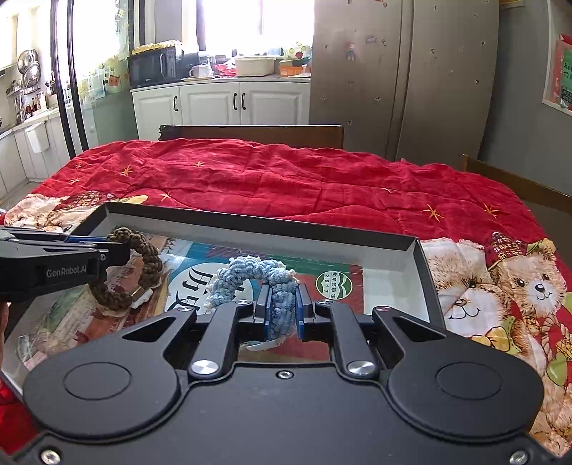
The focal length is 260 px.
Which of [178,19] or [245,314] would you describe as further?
[178,19]

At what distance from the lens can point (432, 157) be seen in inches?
45.07

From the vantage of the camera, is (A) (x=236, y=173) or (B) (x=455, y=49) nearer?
(A) (x=236, y=173)

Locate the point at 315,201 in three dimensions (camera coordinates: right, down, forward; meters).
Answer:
(0.037, -0.029, 0.319)

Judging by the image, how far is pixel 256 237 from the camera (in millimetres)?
233

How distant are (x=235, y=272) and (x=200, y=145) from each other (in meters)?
0.378

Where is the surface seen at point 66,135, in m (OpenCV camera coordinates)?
(-1.412, -0.579, 1.224)

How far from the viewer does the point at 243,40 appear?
167.9 cm

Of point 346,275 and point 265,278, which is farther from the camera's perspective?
point 346,275

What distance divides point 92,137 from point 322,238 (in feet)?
6.781

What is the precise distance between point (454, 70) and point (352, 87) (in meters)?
0.518

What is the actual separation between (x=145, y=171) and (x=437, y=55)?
123.8 cm

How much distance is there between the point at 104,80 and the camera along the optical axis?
1478 mm

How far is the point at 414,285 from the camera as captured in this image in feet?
0.625

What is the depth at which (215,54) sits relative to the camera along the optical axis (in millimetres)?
1645

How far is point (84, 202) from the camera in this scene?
320 millimetres

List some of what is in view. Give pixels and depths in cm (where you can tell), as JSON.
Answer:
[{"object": "grey fridge", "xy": [400, 72], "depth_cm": 96.8}, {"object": "shallow black box", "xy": [250, 224], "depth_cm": 23.0}, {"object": "light blue braided bracelet", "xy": [250, 274]}]

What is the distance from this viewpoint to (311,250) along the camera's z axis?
228mm
